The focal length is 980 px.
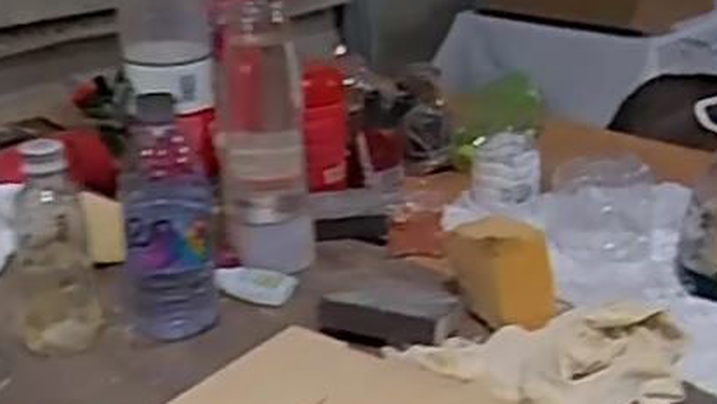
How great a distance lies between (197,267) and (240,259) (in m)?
0.105

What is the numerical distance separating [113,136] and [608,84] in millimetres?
784

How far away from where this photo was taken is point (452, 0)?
1921 mm

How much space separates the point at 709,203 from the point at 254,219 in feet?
1.271

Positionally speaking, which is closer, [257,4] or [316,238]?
[257,4]

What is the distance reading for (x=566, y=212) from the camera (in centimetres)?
100.3

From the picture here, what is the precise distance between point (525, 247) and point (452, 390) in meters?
0.137

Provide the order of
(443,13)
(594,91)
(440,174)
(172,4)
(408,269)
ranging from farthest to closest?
(443,13), (594,91), (440,174), (172,4), (408,269)

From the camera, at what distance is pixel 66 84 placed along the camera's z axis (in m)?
1.338

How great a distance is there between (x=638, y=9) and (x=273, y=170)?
91.5 centimetres

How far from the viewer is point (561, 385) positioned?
2.184ft

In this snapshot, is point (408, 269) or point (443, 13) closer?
point (408, 269)

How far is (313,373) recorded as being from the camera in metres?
0.695

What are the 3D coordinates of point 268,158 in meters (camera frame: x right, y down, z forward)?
(-0.083, -0.040, 0.906)

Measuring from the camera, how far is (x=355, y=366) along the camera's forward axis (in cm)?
70.7

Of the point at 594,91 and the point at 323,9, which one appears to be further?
the point at 323,9

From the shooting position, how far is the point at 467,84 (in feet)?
5.376

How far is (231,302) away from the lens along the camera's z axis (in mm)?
826

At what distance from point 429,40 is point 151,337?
129.7 centimetres

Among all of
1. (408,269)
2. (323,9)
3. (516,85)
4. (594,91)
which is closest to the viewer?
(408,269)

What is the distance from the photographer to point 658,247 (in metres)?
0.891

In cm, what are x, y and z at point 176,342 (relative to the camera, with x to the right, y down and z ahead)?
(-14.3, 11.1, 77.2)

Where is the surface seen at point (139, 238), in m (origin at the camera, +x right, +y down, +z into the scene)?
(-0.164, 0.027, 0.737)
